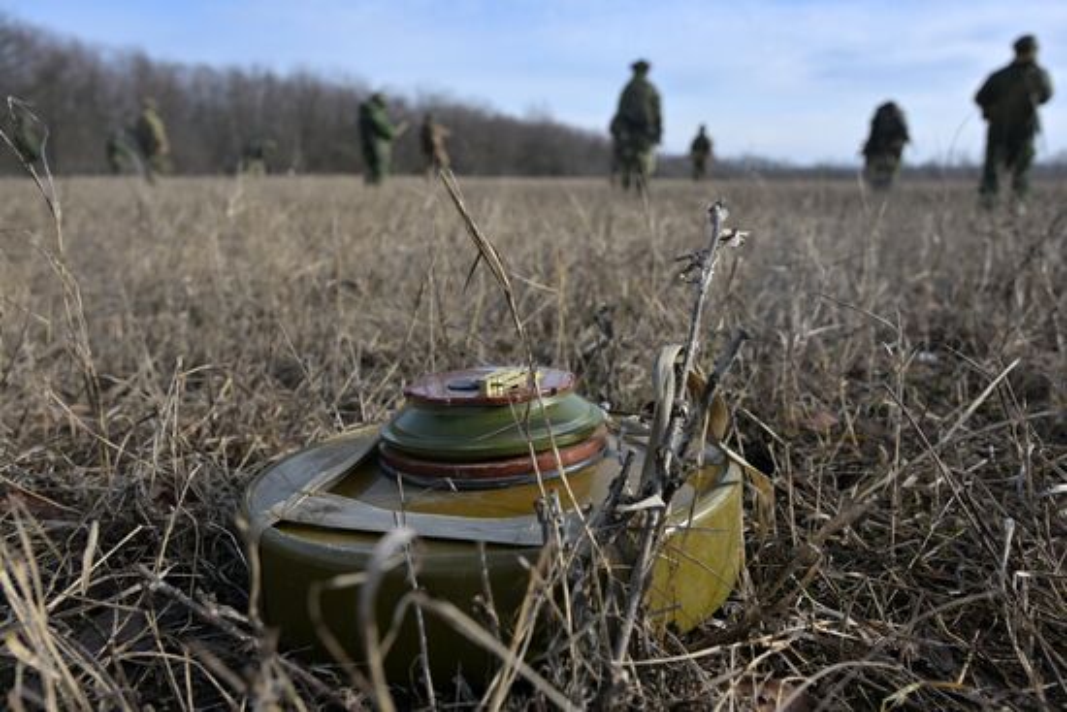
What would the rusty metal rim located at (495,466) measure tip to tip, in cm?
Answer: 14.2
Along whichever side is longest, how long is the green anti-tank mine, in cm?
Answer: 30.7
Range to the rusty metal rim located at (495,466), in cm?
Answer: 71.5
